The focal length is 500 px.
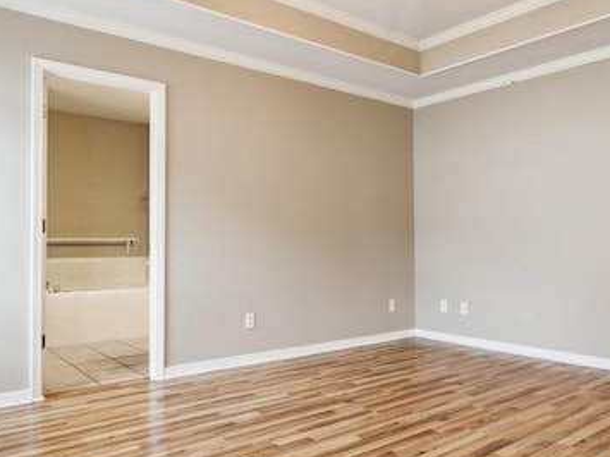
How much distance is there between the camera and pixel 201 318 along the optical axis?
13.4 ft

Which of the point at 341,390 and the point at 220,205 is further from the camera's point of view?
the point at 220,205

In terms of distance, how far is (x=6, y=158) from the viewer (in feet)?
11.0

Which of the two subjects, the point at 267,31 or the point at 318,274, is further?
the point at 318,274

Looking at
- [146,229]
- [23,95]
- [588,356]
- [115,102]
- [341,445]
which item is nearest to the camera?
[341,445]

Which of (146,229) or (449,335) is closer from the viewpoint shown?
(449,335)

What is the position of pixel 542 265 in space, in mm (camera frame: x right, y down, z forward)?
(2160, 345, 4499)

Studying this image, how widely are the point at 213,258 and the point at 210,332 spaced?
0.61 metres

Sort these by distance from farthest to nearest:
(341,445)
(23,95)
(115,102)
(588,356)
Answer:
(115,102) > (588,356) > (23,95) > (341,445)

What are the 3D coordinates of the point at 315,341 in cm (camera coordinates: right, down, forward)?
(10, 109, 475)

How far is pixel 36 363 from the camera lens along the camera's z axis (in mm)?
3358

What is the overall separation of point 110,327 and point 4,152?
2700mm

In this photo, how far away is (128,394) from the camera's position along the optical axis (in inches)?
137

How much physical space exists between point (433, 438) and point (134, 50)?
3.37 metres

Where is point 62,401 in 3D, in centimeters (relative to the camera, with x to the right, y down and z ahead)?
(-163, 117, 337)

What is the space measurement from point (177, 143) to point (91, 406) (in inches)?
80.1

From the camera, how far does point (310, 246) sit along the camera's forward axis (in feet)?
15.7

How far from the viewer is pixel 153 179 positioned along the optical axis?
395cm

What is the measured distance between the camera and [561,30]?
378 centimetres

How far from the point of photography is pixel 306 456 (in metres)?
2.39

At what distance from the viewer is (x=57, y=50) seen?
3.56m

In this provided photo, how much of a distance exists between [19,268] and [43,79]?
4.19ft

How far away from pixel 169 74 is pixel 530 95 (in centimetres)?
318
